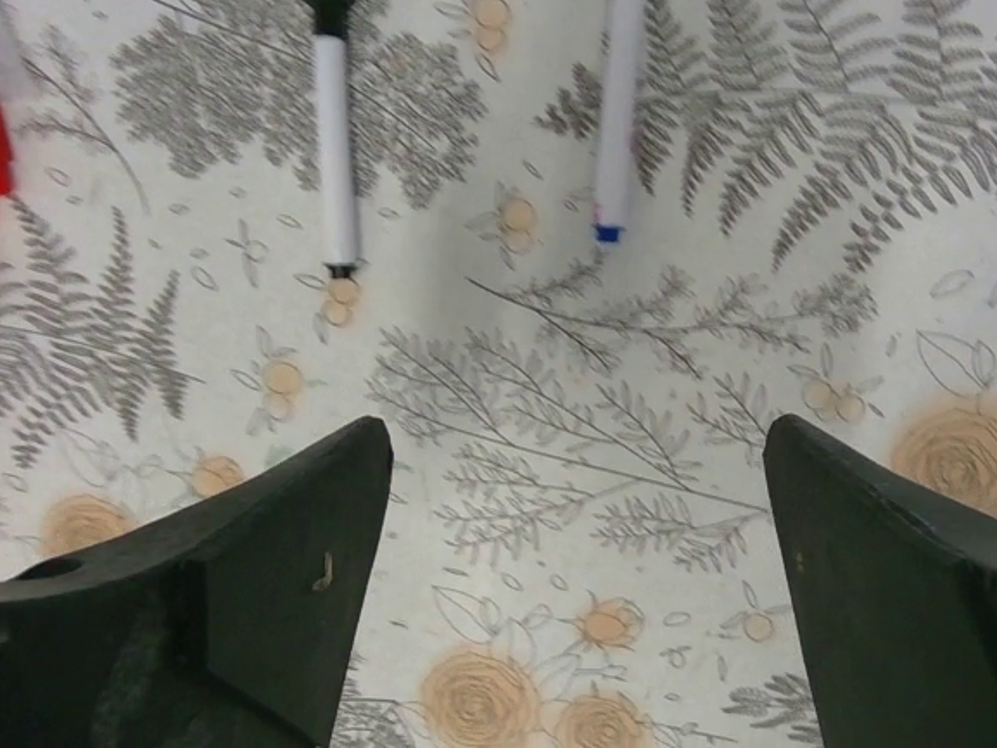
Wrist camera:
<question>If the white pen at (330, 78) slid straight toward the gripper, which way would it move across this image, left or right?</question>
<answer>right</answer>
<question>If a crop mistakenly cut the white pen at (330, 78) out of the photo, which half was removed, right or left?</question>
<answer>left</answer>
